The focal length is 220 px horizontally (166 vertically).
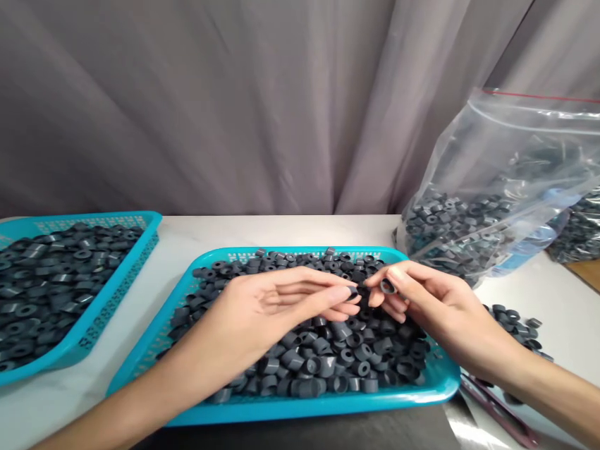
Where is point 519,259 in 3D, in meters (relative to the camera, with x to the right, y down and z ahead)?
(0.313, 0.066, 0.270)

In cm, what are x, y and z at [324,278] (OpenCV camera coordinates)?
(2.2, 5.8, 18.6)

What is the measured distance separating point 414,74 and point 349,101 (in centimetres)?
9.7

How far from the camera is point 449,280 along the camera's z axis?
17.9 cm

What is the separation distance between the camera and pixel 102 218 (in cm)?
42.5

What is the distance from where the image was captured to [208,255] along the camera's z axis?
12.51 inches

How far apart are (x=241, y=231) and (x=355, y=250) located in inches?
9.71

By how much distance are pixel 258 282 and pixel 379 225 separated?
0.347 meters

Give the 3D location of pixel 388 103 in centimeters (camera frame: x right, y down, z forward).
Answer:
(11.0, -20.1, 25.8)

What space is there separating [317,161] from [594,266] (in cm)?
52.9

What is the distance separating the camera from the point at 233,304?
0.535 feet

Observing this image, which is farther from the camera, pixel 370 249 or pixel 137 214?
pixel 137 214

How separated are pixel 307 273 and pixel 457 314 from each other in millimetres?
126

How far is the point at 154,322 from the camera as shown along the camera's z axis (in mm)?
248

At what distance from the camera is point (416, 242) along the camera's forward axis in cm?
29.3

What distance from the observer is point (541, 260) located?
1.107ft

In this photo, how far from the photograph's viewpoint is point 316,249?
32.5 centimetres

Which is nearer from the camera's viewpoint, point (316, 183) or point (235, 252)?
point (235, 252)

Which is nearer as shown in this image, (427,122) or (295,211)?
(427,122)

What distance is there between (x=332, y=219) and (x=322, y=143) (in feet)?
0.707

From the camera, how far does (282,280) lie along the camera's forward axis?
0.180 meters
